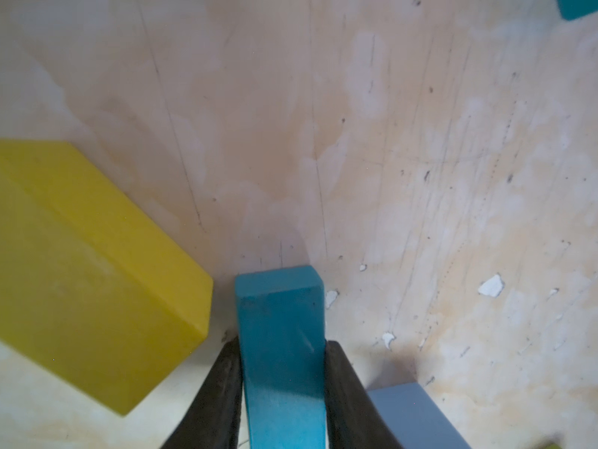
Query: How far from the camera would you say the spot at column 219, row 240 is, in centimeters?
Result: Maybe 8.2 centimeters.
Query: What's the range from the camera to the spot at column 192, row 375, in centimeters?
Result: Roughly 9.3 centimeters from the viewpoint.
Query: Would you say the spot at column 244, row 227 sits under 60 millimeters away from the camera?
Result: no
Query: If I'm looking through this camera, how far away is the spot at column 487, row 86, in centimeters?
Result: Looks like 9.6 centimeters.
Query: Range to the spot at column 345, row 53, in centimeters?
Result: Close to 7.9 centimeters.
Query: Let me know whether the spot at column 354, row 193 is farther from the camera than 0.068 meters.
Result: yes
